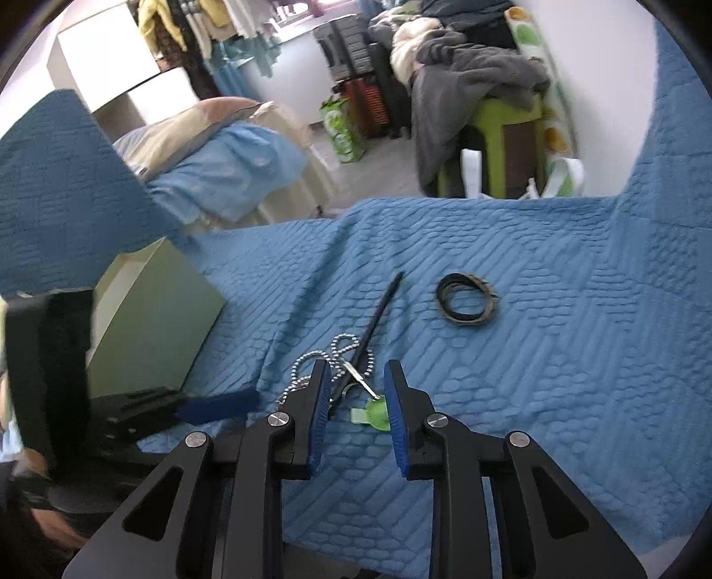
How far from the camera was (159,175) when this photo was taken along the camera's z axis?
0.429 meters

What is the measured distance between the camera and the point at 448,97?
17.46 inches

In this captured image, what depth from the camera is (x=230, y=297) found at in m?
0.306

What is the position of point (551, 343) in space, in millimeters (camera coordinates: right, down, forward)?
(148, 35, 163)

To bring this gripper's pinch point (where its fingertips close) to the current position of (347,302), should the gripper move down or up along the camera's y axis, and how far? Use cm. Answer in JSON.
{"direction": "up", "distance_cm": 3.2}

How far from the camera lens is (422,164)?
2.501 feet

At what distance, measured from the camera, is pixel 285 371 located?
8.53 inches

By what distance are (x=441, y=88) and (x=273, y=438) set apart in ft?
2.190

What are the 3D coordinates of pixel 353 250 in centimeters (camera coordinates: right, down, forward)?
(0.0, -4.7, 27.5)

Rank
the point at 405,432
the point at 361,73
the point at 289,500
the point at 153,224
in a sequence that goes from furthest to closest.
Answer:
the point at 361,73 > the point at 153,224 > the point at 289,500 > the point at 405,432

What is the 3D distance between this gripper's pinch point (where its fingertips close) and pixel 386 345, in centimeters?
8.0

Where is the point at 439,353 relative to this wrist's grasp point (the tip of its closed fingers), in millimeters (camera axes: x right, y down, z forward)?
(62, 5, 61)

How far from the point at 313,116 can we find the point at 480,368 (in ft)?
8.128

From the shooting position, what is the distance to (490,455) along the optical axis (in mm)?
63

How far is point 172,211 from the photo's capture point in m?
0.449

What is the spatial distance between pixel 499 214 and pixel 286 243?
254mm

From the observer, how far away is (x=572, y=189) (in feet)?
0.949

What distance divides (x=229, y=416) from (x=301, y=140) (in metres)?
0.816

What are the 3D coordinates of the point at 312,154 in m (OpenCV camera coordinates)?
(-0.137, -0.472, 0.811)

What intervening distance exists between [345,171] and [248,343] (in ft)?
4.249

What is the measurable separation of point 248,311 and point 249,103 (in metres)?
0.652

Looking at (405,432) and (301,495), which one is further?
(301,495)

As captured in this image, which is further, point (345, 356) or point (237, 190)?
point (237, 190)

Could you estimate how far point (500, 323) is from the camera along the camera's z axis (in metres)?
0.187

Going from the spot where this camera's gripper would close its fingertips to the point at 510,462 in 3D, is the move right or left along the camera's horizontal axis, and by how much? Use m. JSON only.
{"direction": "right", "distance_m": 0.043}

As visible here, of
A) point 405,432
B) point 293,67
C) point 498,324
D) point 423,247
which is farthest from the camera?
point 293,67

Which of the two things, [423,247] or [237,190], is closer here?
[423,247]
